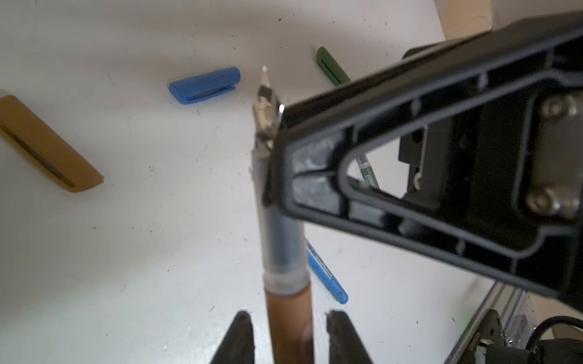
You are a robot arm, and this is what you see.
Which is at less depth: the white table near (x=102, y=309) or pixel (x=214, y=112)?
the white table near (x=102, y=309)

How far is the white table near (x=102, y=309) located from pixel (x=542, y=197)?
20.1 centimetres

Can you measure pixel (x=214, y=112) to pixel (x=121, y=214)?
9.5 centimetres

Let me know the depth of pixel (x=542, y=197).
7.2 centimetres

Where along the depth axis is pixel (x=86, y=360), counting from the camera?
15.9 centimetres

From the camera's point of view, is pixel (x=121, y=214) more than 30 centimetres away? (yes/no)
no

Estimate how far from the lens pixel (x=125, y=266) is.
17.6 centimetres

From this vantage point, how far off is pixel (x=335, y=331)?
8.5 centimetres

